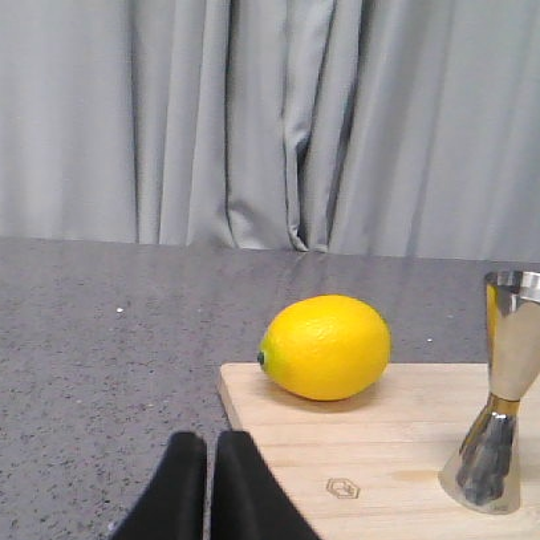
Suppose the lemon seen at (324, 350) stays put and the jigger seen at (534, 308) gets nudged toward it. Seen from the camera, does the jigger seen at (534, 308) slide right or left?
left
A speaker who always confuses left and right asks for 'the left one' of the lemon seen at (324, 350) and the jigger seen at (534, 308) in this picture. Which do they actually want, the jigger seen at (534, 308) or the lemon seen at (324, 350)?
the jigger
